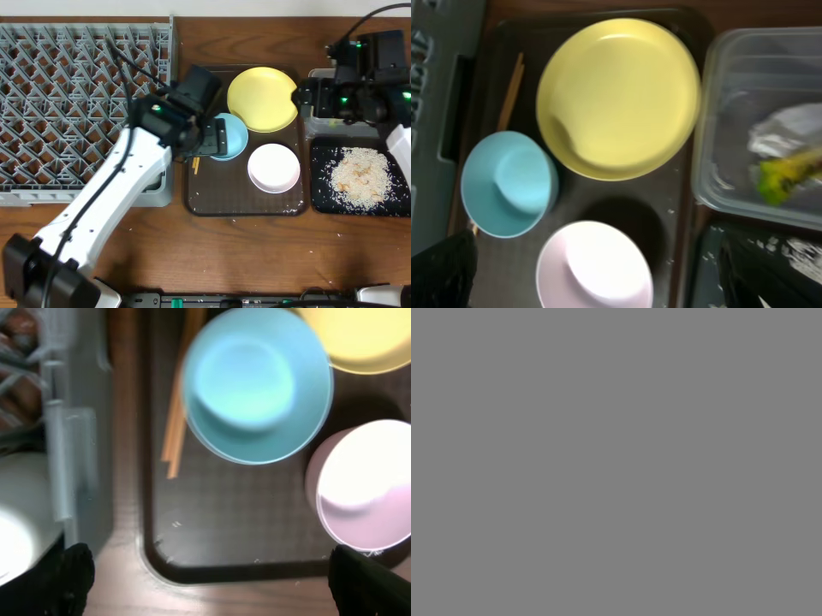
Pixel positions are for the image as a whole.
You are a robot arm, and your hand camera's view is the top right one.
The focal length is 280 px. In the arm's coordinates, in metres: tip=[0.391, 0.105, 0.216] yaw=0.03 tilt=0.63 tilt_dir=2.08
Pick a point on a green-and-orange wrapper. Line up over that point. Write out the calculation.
Green-and-orange wrapper: at (796, 164)
Spot straight below the gripper: (658, 208)
Error right in the image ≈ 0.119 m
Error up in the image ≈ 0.042 m
Image right, in the arm's axes = (cos(yaw), sin(yaw)) = (cos(0.03), sin(0.03)) = (1.000, 0.030)
Image up, in the arm's axes = (-sin(yaw), cos(yaw)) = (-0.030, 1.000)
Move = error right × image right + error up × image up = 0.119 × (1.000, 0.030) + 0.042 × (-0.030, 1.000) = (0.118, 0.046) m
Target = tip + move = (0.391, 0.105) + (0.118, 0.046) = (0.509, 0.151) m
Distance to move = √(0.118² + 0.046²) = 0.127 m
Lined up to begin with (within 0.02 m)? 0.127 ≥ 0.02, so no
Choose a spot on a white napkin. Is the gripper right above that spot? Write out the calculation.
White napkin: at (796, 128)
Spot straight below the gripper: (658, 208)
Error right in the image ≈ 0.125 m
Error up in the image ≈ 0.075 m
Image right, in the arm's axes = (cos(yaw), sin(yaw)) = (cos(0.03), sin(0.03)) = (1.000, 0.030)
Image up, in the arm's axes = (-sin(yaw), cos(yaw)) = (-0.030, 1.000)
Move = error right × image right + error up × image up = 0.125 × (1.000, 0.030) + 0.075 × (-0.030, 1.000) = (0.123, 0.079) m
Target = tip + move = (0.391, 0.105) + (0.123, 0.079) = (0.514, 0.184) m
Distance to move = √(0.123² + 0.079²) = 0.146 m
Lined up (within 0.02 m)? 0.146 ≥ 0.02, so no
